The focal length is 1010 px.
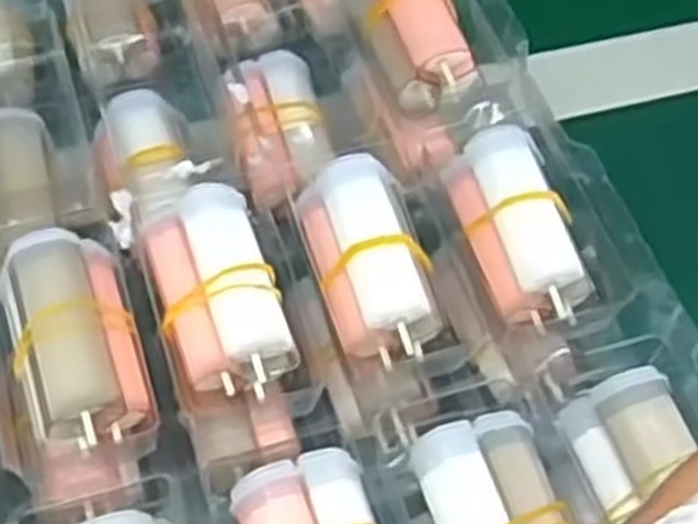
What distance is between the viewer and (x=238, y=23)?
0.43 metres

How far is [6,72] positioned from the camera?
409mm

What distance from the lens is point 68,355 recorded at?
0.958 feet

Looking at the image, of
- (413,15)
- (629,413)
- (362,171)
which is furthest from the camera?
(413,15)

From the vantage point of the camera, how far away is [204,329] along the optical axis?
30.1 centimetres

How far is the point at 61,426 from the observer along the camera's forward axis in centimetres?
28.6

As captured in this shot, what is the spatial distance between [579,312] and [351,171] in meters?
0.09

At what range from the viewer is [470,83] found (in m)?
0.38

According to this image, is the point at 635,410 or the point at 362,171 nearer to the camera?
the point at 635,410

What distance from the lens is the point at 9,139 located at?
375 mm

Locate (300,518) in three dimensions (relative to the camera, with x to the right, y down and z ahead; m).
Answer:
(-0.013, 0.068, 0.268)

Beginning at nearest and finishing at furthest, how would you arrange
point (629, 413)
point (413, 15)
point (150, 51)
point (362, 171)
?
point (629, 413) → point (362, 171) → point (413, 15) → point (150, 51)

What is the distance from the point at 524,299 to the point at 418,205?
8.2 centimetres

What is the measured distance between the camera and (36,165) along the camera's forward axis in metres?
0.37

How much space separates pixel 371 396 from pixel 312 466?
6.8 centimetres

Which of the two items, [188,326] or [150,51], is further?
[150,51]

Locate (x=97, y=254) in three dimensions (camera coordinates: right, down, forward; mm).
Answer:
(-81, -2, 322)

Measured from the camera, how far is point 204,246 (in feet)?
1.03

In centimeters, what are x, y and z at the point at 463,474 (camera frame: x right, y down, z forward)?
(3.2, 5.9, 28.2)

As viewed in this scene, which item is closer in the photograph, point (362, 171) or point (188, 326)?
point (188, 326)

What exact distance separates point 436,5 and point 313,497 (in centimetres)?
19.4

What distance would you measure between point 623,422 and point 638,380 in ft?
0.05

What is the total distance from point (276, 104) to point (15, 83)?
0.363 ft
